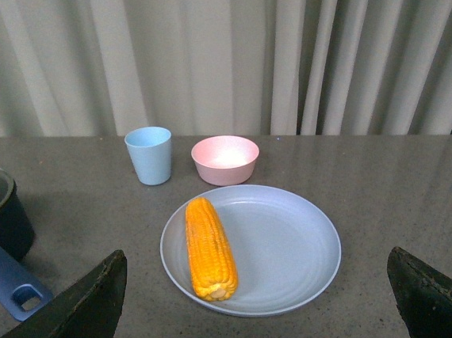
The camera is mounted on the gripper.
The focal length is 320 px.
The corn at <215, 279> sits 0.24 meters from the gripper's fingertips.
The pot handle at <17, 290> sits 0.25 meters from the gripper's fingertips.
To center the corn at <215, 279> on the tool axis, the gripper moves 0.02 meters left and 0.18 meters down.
